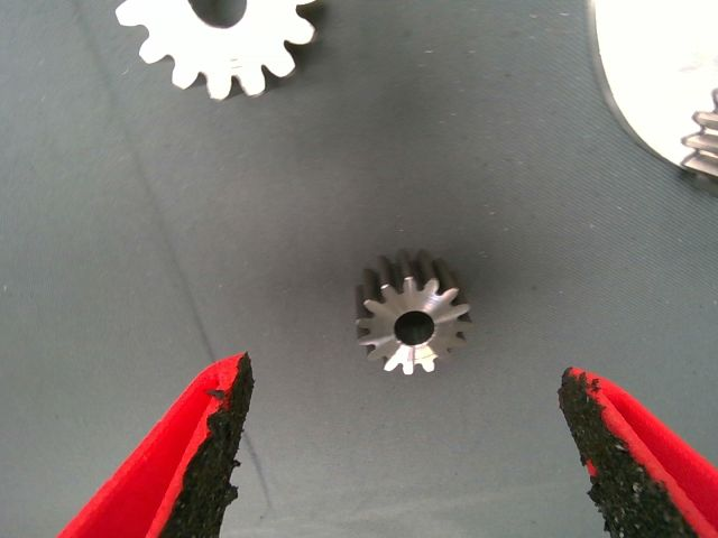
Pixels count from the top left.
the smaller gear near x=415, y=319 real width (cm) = 4.3
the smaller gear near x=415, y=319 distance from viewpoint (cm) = 18.1
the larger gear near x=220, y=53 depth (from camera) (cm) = 12.3
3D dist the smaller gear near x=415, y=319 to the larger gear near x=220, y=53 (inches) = 4.6
